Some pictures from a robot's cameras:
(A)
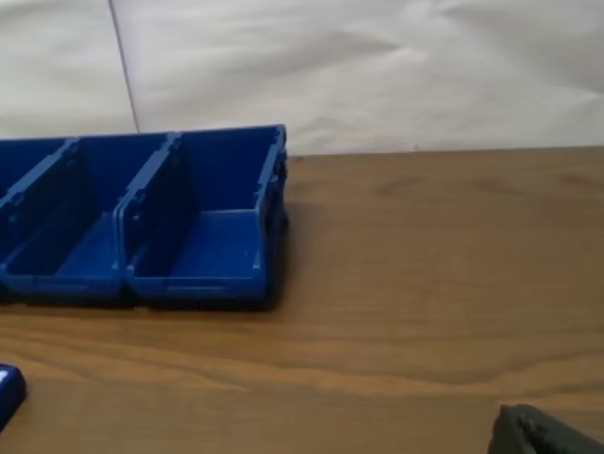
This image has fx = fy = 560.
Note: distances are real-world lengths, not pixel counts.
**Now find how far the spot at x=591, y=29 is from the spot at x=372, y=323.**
35.5 cm

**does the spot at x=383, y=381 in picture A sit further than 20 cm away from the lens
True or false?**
True

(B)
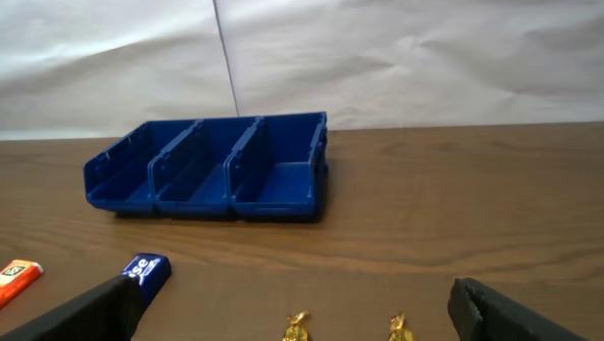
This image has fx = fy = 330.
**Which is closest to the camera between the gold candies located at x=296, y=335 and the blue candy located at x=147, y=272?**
The gold candies

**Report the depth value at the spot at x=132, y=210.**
42.5 cm

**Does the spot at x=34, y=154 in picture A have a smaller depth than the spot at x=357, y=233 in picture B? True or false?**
False

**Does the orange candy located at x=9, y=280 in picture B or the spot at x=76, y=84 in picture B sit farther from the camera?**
The spot at x=76, y=84 in picture B

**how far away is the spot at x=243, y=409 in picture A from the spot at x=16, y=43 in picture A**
49.5 cm

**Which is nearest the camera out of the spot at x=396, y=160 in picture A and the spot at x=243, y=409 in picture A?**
The spot at x=243, y=409 in picture A

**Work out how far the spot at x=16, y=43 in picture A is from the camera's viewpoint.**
58.3 cm

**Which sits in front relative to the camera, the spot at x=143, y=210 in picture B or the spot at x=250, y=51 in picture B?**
The spot at x=143, y=210 in picture B

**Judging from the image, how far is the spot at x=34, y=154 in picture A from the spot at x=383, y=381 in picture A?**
38.2 cm

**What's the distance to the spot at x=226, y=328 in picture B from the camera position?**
28.2 cm

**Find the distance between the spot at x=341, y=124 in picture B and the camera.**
60.9 cm

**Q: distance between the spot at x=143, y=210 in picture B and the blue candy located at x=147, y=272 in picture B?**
12.5 cm

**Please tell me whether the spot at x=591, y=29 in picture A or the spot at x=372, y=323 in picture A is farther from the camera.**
The spot at x=591, y=29 in picture A

